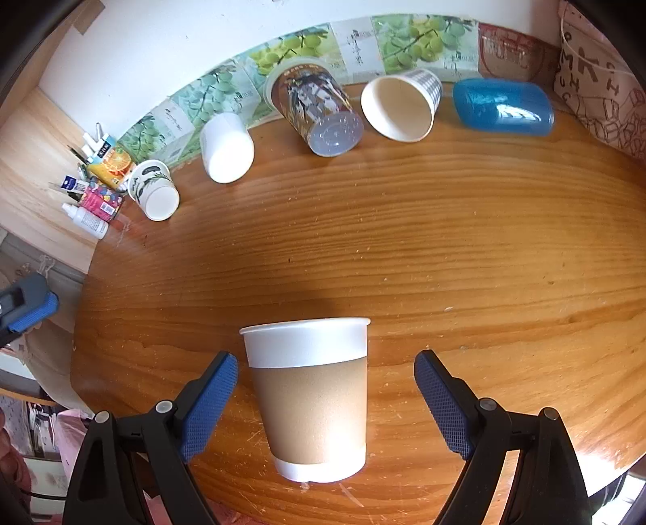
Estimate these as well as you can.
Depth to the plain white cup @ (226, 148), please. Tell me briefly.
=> Looks like 21.7 centimeters.
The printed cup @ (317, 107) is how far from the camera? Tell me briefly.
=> Depth: 17.8 centimeters.
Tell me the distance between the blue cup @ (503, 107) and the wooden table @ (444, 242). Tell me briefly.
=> Best guess: 16.6 centimeters.
